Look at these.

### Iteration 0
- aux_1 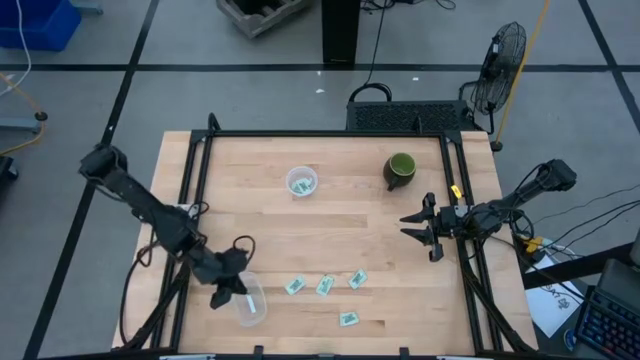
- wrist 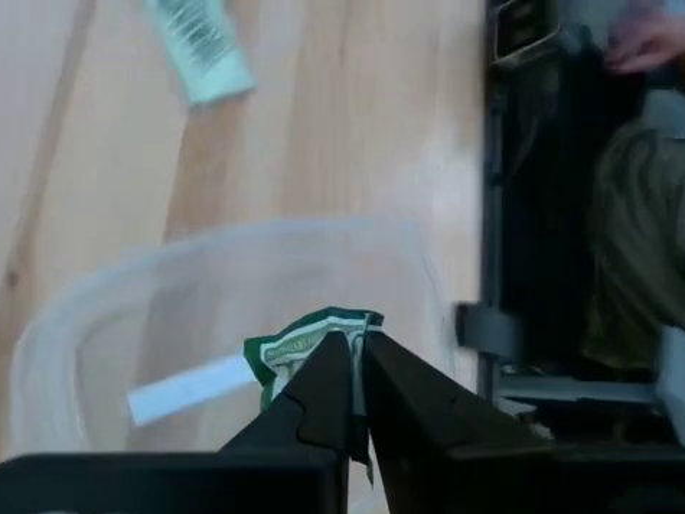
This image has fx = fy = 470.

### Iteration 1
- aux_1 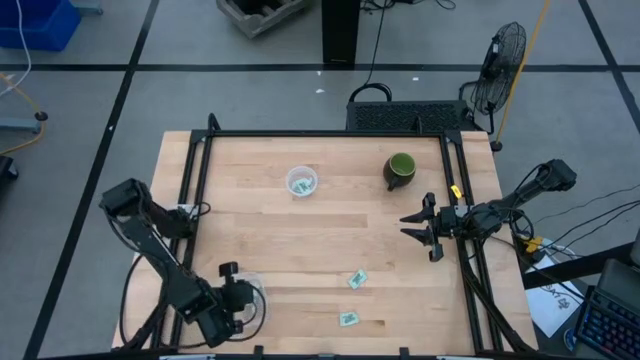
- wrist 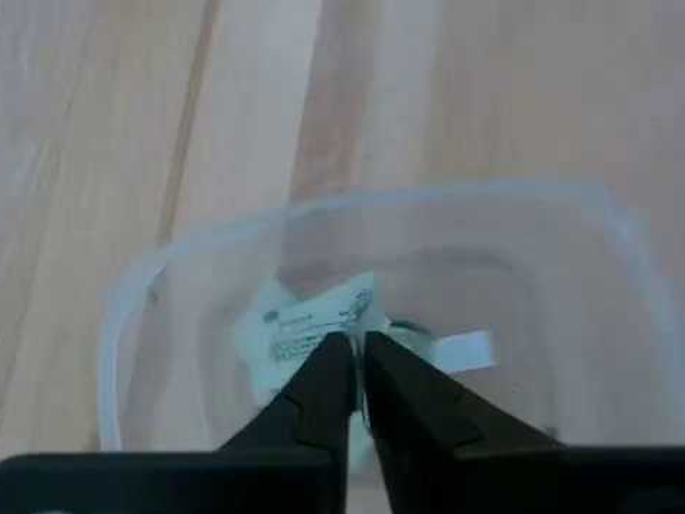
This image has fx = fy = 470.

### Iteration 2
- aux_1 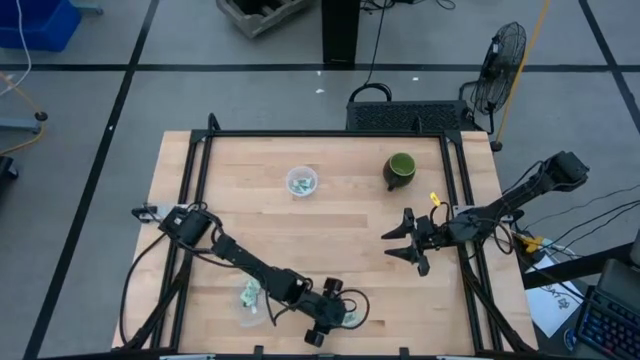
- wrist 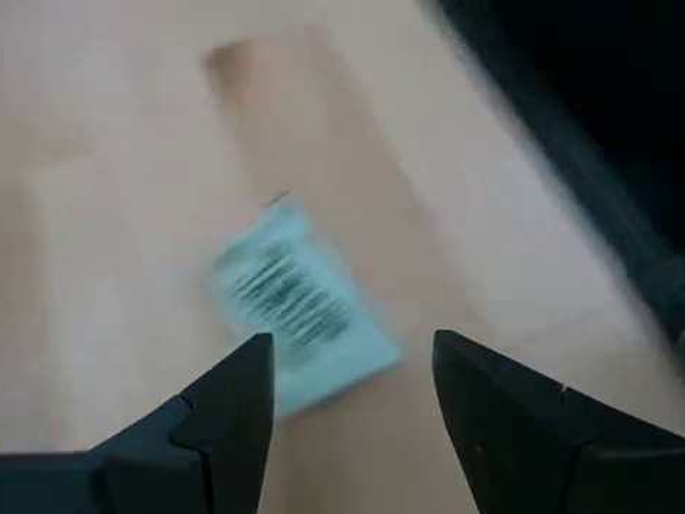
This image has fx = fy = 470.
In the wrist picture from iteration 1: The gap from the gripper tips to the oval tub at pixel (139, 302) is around 10.3 cm.
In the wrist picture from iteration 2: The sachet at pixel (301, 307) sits 1.8 cm from the gripper's fingertips.
